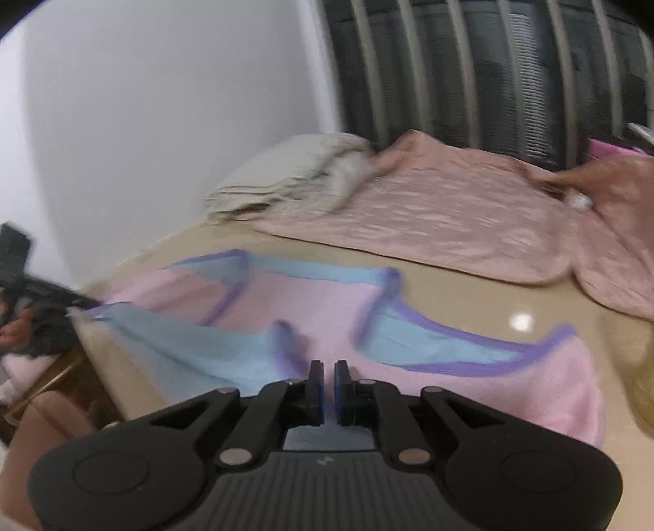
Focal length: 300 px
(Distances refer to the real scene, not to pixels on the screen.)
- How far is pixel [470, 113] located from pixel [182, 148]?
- approx 70.0 cm
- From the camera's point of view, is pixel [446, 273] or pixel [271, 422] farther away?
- Pixel [446, 273], by depth.
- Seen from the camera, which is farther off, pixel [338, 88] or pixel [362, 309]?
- Pixel [338, 88] is further away.
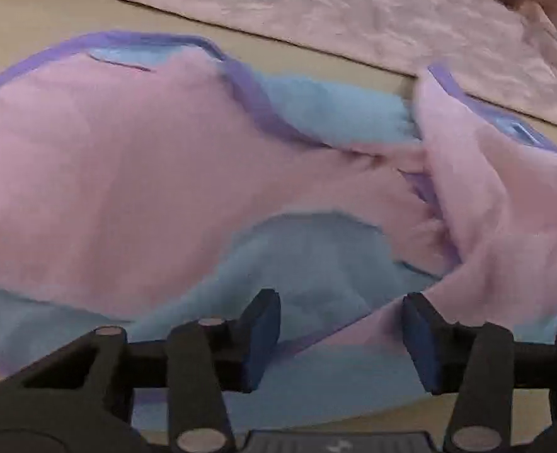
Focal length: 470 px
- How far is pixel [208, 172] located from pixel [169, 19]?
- approx 17.3 cm
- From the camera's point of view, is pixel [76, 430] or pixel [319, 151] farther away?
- Pixel [319, 151], by depth.
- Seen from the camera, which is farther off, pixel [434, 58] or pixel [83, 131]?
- Pixel [434, 58] is further away.
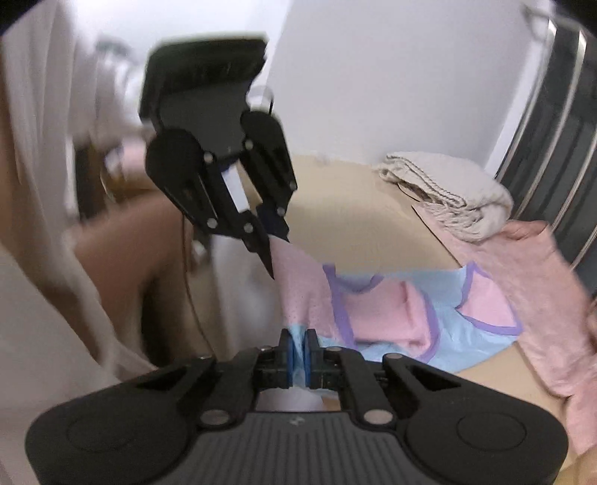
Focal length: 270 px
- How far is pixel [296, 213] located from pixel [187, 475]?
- approx 36.6 cm
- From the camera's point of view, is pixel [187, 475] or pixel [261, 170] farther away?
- Pixel [261, 170], by depth.
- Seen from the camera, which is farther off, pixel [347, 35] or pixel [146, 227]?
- Pixel [347, 35] is further away.
